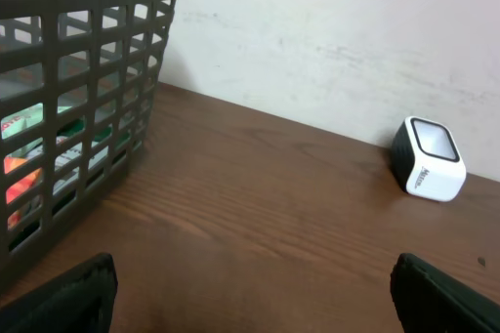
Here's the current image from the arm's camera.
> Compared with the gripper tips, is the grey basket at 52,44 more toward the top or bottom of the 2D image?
top
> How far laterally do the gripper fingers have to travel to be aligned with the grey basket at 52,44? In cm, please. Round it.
10 to the left
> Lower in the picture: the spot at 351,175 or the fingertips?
the fingertips
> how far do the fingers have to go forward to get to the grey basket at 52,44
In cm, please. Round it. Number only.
10
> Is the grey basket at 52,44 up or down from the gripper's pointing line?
up
